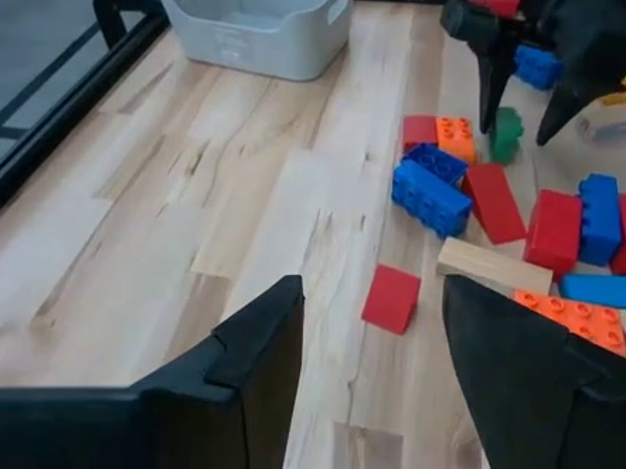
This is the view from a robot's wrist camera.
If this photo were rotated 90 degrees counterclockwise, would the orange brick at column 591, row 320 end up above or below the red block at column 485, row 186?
above
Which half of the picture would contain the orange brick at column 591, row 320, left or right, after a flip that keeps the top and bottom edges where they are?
left
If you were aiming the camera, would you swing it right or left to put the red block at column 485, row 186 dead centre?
right
